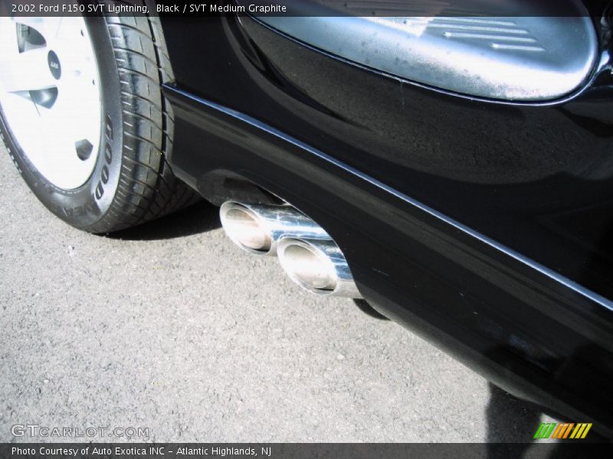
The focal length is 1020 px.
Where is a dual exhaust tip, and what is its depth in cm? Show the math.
Location: (291, 245)
Edges: (224, 204), (360, 294)
Size in pixels = √((360 - 224)² + (294 - 204)²) = 163 px
True size ≈ 27.0 cm
Depth = focal length · true size / size in pixels = 1020 · 27.0 / 163 = 169.0 cm
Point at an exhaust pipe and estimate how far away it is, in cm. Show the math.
Location: (266, 226)
Edges: (221, 222), (327, 233)
Size in pixels = √((327 - 221)² + (233 - 222)²) = 107 px
True size ≈ 18.0 cm
Depth = focal length · true size / size in pixels = 1020 · 18.0 / 107 = 171.6 cm
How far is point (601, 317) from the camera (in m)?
1.32
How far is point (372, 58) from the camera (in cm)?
149.7
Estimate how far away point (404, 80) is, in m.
1.47
